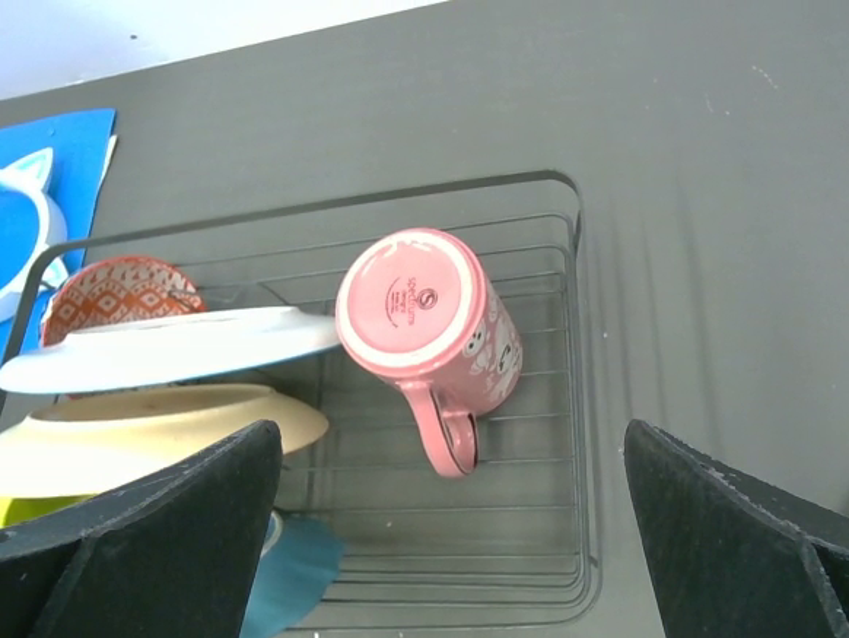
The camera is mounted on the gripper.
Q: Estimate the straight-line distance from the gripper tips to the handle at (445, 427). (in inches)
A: about 7.1 inches
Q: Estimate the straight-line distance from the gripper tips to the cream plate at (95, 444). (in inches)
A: about 8.8 inches
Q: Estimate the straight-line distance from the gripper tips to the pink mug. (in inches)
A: about 6.1 inches
